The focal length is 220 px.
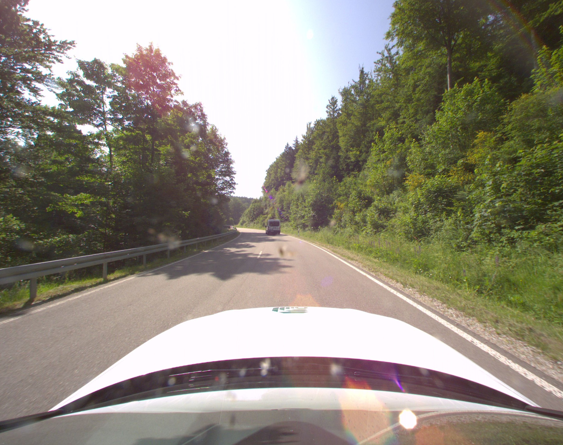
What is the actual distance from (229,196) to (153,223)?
3550cm

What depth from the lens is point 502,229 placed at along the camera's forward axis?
24.1ft

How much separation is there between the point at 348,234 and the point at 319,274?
13717 mm

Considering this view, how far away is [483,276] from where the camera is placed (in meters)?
5.25

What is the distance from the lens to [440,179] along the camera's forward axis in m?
11.8

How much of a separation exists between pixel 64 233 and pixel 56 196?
9.55ft

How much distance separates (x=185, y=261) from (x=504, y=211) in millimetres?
12442

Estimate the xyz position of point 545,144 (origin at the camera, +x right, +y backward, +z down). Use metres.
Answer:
(9.53, -7.64, -2.77)

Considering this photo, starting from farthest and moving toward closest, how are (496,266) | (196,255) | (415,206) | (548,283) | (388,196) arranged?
(388,196), (415,206), (196,255), (496,266), (548,283)

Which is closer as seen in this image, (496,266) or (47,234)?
(496,266)

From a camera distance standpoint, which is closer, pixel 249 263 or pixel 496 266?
pixel 496 266

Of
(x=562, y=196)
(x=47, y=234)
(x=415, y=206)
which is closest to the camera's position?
(x=562, y=196)

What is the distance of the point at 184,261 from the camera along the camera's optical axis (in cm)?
1013

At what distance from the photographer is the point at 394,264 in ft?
30.7

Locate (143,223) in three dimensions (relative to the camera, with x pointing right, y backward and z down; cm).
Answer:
(-816, -1308, 8)

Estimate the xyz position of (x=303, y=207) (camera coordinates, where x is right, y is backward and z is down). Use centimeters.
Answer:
(404, -4028, -281)

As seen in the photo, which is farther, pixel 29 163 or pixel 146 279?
pixel 29 163

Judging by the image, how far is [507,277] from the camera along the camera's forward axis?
5.30 metres

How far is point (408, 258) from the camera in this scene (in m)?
8.96

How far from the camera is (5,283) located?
4552 mm

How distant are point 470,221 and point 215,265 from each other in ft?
37.2

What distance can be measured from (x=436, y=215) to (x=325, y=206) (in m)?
20.8

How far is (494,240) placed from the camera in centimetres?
749
